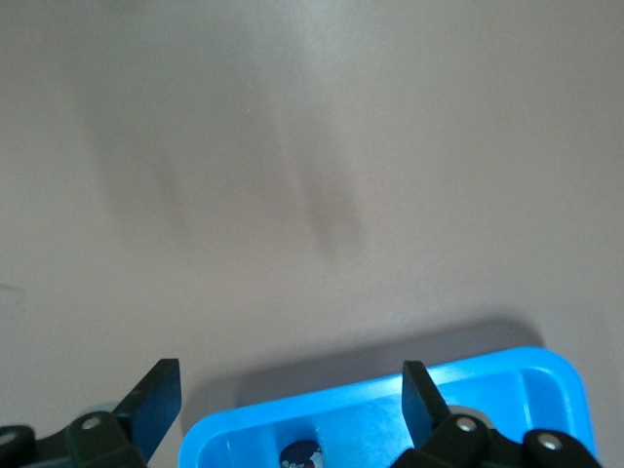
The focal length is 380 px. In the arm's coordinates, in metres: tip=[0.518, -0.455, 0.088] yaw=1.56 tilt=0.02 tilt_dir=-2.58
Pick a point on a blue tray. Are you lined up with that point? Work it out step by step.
Blue tray: pixel (527, 389)
Where the gripper would land: (302, 317)
Offset right in the picture ≈ 0.157 m
Offset up in the picture ≈ -0.051 m
Picture right, in the arm's axes = (cos(yaw), sin(yaw)) = (cos(1.56), sin(1.56)) = (0.011, 1.000)
Picture up, in the arm's axes = (-sin(yaw), cos(yaw)) = (-1.000, 0.011)
Move = offset right * picture right + offset up * picture up = 0.157 * (0.011, 1.000) + (-0.051) * (-1.000, 0.011) = (0.053, 0.156) m
New position = tip + move = (0.518, -0.455) + (0.053, 0.156) = (0.571, -0.299) m
Distance to move = sqrt(0.053^2 + 0.156^2) = 0.165 m
Lined up (within 0.02 m)? 0.165 >= 0.02, so no
